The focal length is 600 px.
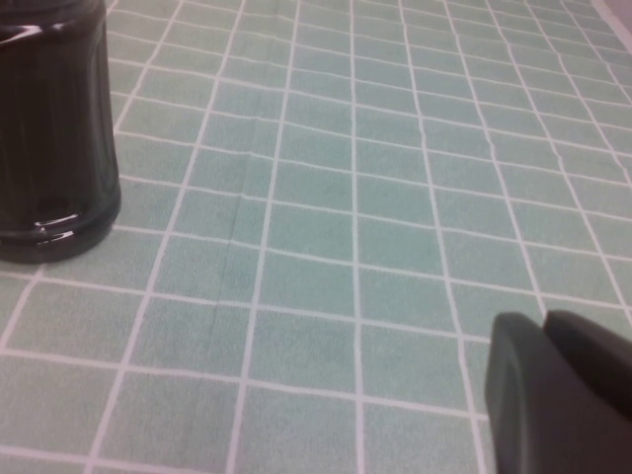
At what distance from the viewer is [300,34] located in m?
0.50

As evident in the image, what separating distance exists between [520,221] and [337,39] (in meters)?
0.24

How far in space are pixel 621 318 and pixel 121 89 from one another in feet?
1.08

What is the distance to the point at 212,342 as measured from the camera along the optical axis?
0.26 meters

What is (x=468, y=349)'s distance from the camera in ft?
0.93

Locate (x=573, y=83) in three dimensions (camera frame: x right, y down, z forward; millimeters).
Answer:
(226, -145, 528)

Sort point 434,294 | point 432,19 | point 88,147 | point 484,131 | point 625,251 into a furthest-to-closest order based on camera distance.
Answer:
1. point 432,19
2. point 484,131
3. point 625,251
4. point 434,294
5. point 88,147

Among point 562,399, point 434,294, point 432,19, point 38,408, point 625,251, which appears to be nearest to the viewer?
point 562,399

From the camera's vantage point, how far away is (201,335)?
26.2cm

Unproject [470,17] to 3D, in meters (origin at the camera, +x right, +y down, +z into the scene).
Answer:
(0.154, -0.230, 0.597)

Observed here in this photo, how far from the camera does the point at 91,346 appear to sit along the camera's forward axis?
24.8cm

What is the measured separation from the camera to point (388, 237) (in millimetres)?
334

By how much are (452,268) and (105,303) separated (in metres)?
0.18

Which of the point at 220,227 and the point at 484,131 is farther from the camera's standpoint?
the point at 484,131

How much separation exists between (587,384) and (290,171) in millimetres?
287

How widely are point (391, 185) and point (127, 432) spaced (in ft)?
0.71

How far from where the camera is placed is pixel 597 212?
1.275ft

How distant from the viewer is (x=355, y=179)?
0.37 m

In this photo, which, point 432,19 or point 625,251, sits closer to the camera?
point 625,251

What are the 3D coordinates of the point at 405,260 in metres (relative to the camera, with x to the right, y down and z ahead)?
(0.049, 0.006, 0.322)

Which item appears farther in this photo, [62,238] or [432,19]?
[432,19]

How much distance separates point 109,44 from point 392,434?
339mm

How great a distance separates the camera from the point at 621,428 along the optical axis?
75 mm
